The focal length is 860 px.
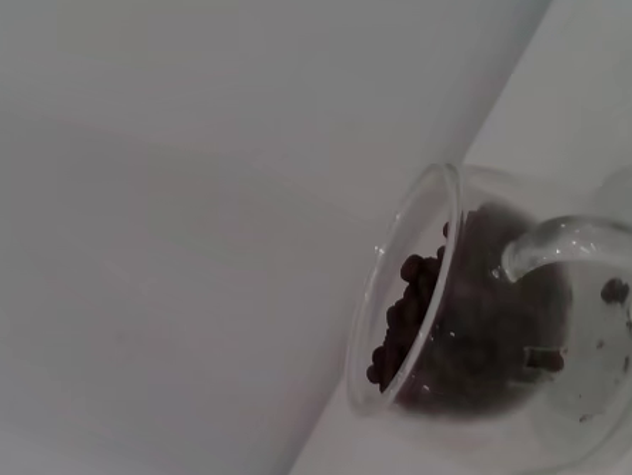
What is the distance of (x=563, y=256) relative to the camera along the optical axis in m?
0.22

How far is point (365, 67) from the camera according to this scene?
1.643 feet

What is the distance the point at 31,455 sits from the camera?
0.63m

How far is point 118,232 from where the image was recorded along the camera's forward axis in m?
0.55

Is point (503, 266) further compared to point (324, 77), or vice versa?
point (324, 77)

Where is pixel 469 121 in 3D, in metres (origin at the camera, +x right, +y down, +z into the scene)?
(0.093, -0.070, 0.517)

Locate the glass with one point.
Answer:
[521,330]

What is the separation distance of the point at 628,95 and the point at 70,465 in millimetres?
475

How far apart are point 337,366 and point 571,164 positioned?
282 mm

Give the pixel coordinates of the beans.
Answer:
(443, 330)

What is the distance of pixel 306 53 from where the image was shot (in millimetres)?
496

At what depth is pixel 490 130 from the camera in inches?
18.82

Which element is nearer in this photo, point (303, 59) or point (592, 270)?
point (592, 270)

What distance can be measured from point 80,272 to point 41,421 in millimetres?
125

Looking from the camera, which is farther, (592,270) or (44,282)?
(44,282)

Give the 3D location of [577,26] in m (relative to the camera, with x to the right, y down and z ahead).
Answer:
(0.125, -0.101, 0.409)

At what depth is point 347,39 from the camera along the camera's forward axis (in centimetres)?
49.3

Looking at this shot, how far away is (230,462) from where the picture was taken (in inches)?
25.16

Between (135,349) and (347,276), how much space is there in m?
0.15
